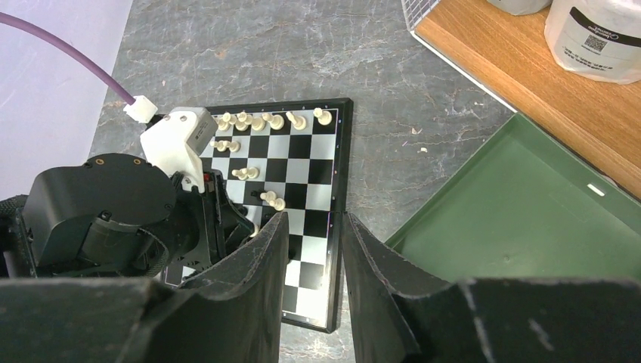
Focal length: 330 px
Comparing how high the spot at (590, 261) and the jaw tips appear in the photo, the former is lower.
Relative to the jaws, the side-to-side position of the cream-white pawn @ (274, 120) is 0.05 metres left.
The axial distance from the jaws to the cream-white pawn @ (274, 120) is 0.26 metres.
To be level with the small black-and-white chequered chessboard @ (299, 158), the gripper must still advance 0.21 metres.
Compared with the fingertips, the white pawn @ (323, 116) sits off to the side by 0.01 metres right.
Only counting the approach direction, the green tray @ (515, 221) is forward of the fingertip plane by 0.10 metres.
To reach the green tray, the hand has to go right.
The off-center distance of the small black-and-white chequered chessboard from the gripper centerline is 0.02 metres left.
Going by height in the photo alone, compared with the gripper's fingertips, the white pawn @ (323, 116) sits higher.
